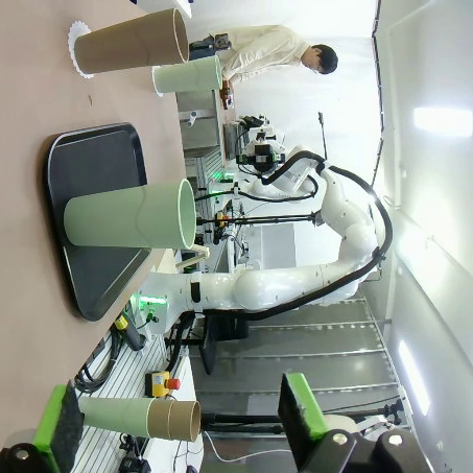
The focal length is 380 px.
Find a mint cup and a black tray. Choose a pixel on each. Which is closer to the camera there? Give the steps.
Mint cup: at (154, 216), depth ≈ 42.0 cm
Black tray: at (91, 161), depth ≈ 55.4 cm
Comparison: 42.0 < 55.4
Closer: mint cup
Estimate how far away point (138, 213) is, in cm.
42.7
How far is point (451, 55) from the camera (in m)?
1.858
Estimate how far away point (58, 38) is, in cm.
46.0
